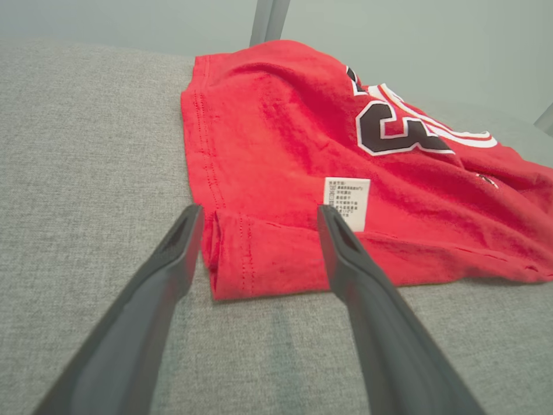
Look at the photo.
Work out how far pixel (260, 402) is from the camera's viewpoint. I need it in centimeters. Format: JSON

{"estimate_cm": 11.8}

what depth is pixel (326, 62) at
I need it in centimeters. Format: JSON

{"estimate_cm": 23.0}

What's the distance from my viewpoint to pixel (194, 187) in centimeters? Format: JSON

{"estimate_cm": 17.0}

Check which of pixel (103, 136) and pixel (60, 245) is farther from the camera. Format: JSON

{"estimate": "pixel (103, 136)"}

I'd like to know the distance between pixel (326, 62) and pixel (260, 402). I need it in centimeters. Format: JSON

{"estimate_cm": 23.3}

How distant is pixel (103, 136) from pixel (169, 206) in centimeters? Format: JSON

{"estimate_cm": 7.9}

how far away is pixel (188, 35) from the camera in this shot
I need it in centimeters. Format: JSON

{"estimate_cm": 57.5}

